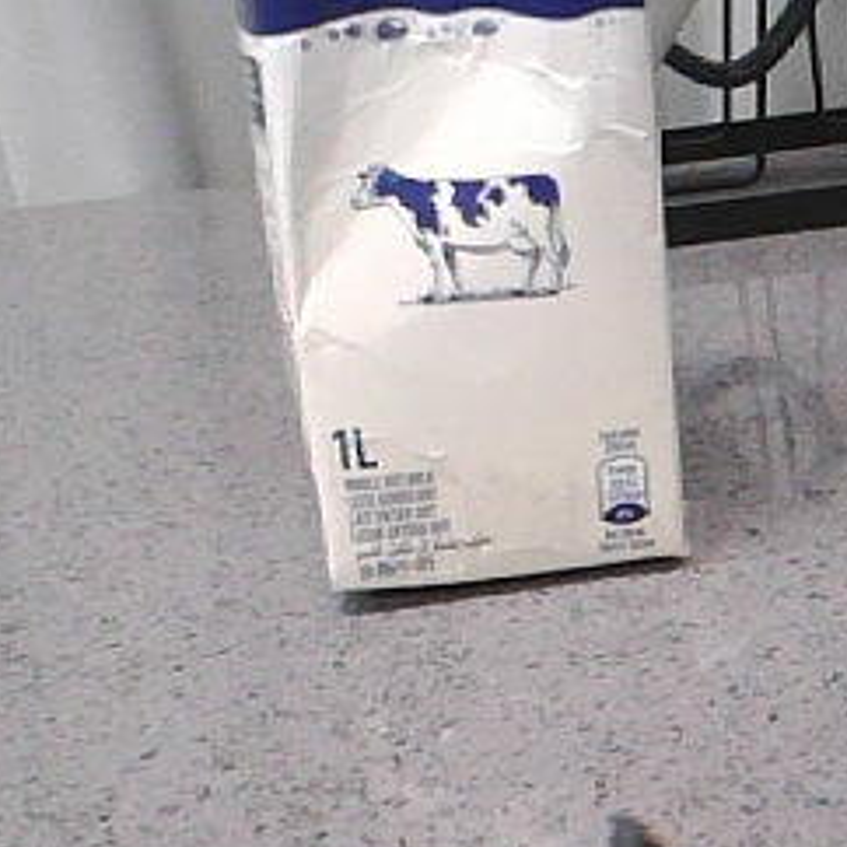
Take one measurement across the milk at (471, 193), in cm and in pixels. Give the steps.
Actual size ≈ 7.2 cm
Edges: (268, 213), (658, 176)
Apparent size = √((658 − 268)² + (213 − 176)²) = 392 px
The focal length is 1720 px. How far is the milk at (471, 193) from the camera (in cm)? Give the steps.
Distance from the camera = focal length × actual size ÷ apparent size = 1720 × 7.2 ÷ 392 = 31.6 cm
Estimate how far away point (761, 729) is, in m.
0.295
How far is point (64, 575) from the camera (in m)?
0.385
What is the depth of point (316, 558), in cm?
38.1
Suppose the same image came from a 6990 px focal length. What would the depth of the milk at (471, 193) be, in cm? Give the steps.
Distance from the camera = focal length × actual size ÷ apparent size = 6990 × 7.2 ÷ 392 = 128.4 cm
